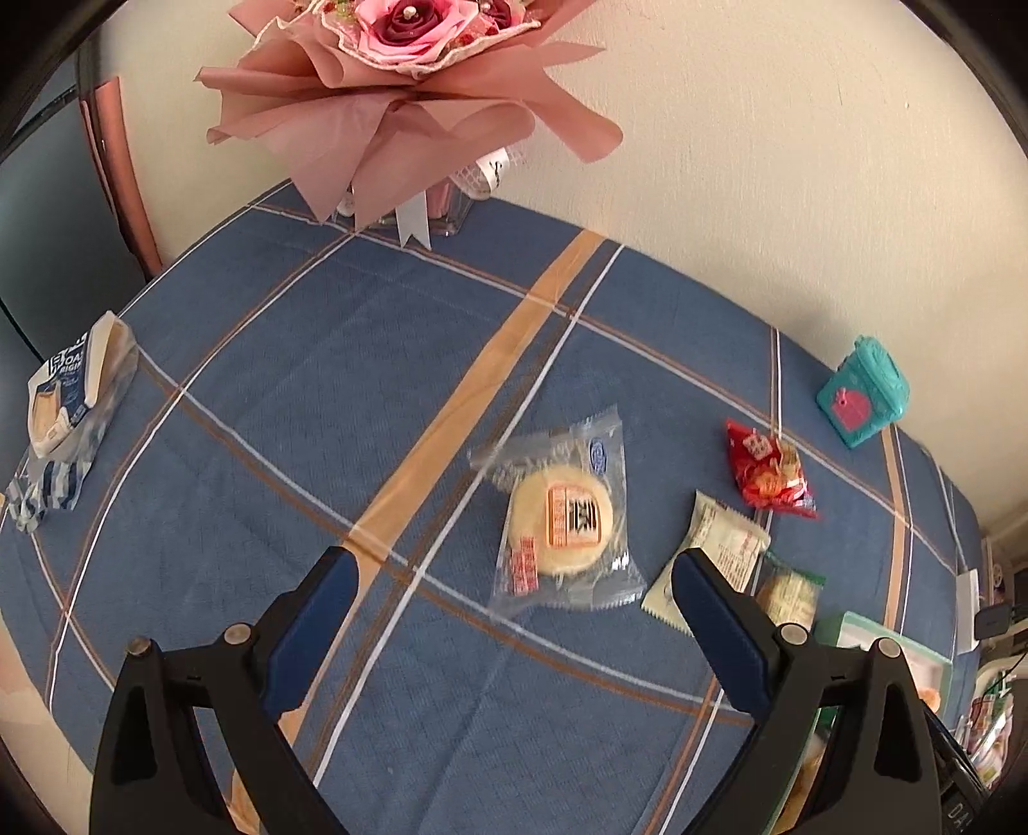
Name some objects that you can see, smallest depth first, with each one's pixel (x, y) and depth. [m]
round packaged bread: [567, 512], 0.177 m
small green snack packet: [786, 593], 0.197 m
beige snack packet: [732, 541], 0.214 m
red snack packet: [768, 471], 0.218 m

